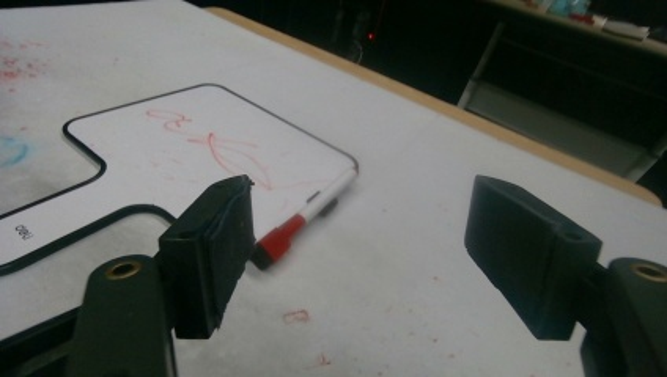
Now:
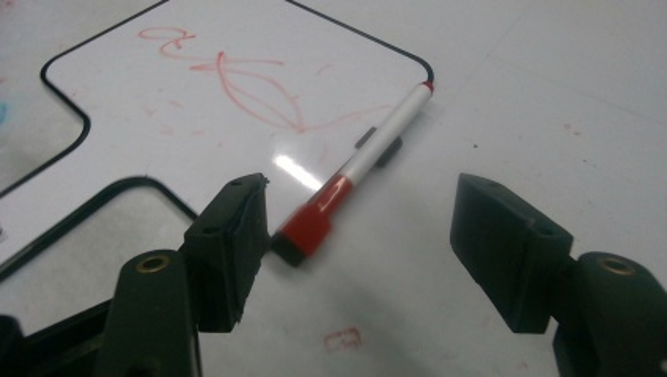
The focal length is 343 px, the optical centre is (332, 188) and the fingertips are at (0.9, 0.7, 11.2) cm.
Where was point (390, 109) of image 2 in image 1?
[330, 182]
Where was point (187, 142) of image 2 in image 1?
[186, 186]
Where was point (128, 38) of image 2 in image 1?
[137, 114]
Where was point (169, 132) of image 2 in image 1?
[170, 179]
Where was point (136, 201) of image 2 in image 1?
[141, 222]
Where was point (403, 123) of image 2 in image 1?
[339, 189]
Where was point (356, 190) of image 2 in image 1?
[307, 227]
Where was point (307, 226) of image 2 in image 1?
[275, 242]
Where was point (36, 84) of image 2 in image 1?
[56, 134]
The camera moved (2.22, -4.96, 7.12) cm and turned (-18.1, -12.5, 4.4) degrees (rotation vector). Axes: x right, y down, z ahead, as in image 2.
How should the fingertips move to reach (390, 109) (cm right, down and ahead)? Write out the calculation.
In image 1: (330, 182)
Lens distortion: small
With the camera's turn undone = (330, 182) rotated by (18.1, 12.5, -4.4) degrees = (404, 64)
Parallax in y = 64 − 109 = -45 px
Pixels from centre = 64 − 188 = -124 px
Depth = (focal length × move down − pixels from centre × move ahead) ÷ parallax = (343 × (-4.96) − (-124) × 7.12) ÷ (-45) = (-1701.28 − (-882.88)) ÷ (-45) = -818.4 ÷ (-45) = 18.2 cm
Right of the camera = (x − centre x) × depth ÷ focal length = (390 − 332) × 18.2 ÷ 343 = 3.1 cm
Down from the camera = (y − centre y) × depth ÷ focal length = (109 − 188) × 18.2 ÷ 343 = -4.2 cm
Offset = (right, down, depth) − fingertips = (3.1, -4.2, 18.2) − (0.9, 0.7, 11.2) = (2.2, -4.9, 7.0) cm
Between the fingers? no
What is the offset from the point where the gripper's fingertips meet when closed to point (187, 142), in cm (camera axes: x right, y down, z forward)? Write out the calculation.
In image 1: (186, 186)
Lens distortion: small
With the camera's turn undone = (186, 186) rotated by (18.1, 12.5, -4.4) degrees = (260, 86)
Parallax in x = 260 − 187 = 73 px
Pixels from centre = 260 − 332 = -72 px
Depth = (focal length × move right − pixels from centre × move ahead) ÷ parallax = (343 × 2.22 − (-72) × 7.12) ÷ 73 = (761.46 − (-512.64)) ÷ 73 = 1274.1 ÷ 73 = 17.5 cm
Right of the camera = (x − centre x) × depth ÷ focal length = (187 − 332) × 17.5 ÷ 343 = -7.4 cm
Down from the camera = (y − centre y) × depth ÷ focal length = (142 − 188) × 17.5 ÷ 343 = -2.3 cm
Offset = (right, down, depth) − fingertips = (-7.4, -2.3, 17.5) − (0.9, 0.7, 11.2) = (-8.3, -3.0, 6.3) cm
Between the fingers? no
